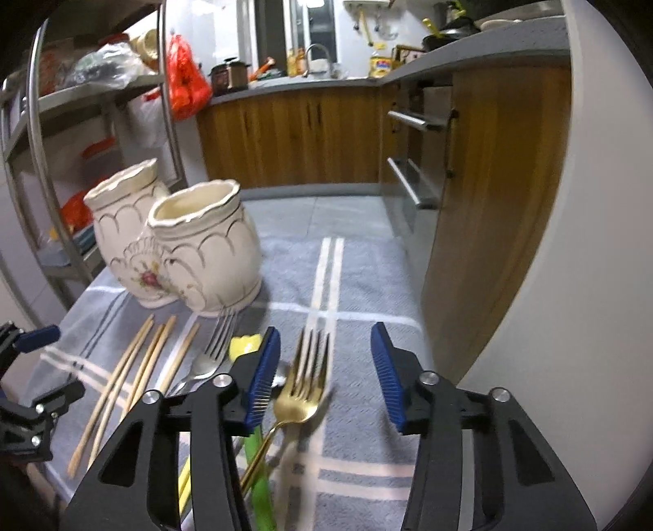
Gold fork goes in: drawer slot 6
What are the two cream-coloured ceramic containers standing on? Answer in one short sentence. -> They are standing on a grey cloth with white stripes.
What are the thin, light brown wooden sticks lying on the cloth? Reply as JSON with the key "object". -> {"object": "chopsticks"}
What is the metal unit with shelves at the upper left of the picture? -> A metal shelving rack
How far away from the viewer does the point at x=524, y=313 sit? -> I'd estimate 125mm.
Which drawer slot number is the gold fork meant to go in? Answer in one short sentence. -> The gold fork goes in drawer slot 6.
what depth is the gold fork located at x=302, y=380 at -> 142mm, roughly.
